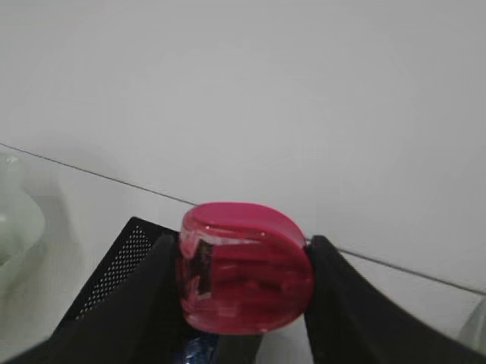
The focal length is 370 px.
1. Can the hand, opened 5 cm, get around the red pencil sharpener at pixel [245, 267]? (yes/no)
yes
